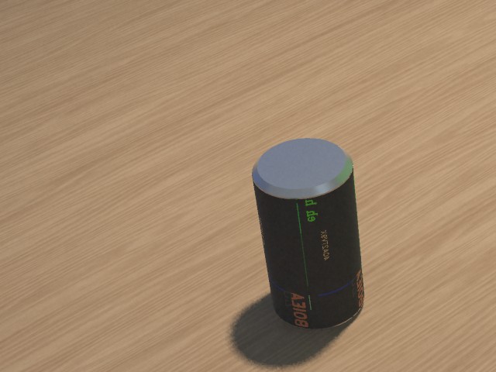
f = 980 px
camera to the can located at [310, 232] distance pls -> 62.7 cm
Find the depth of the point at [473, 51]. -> 96.9 cm
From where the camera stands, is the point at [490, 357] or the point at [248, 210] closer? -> The point at [490, 357]
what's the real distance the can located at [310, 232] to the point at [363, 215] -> 16.2 cm
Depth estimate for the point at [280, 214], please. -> 62.4 cm
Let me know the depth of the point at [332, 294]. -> 66.1 cm
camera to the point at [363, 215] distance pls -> 78.0 cm
